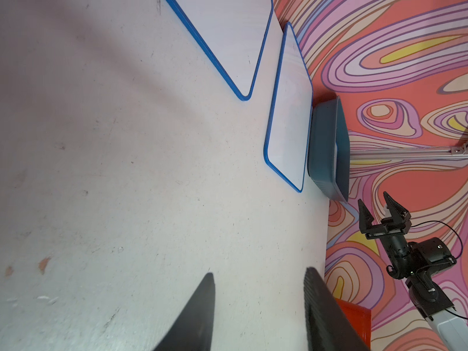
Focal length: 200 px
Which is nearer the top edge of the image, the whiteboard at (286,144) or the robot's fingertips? the whiteboard at (286,144)
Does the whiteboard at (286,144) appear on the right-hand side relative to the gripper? yes
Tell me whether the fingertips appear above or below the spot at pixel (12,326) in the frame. above
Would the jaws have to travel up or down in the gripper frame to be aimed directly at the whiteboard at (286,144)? down
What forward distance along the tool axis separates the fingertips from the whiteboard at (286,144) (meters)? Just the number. 0.323
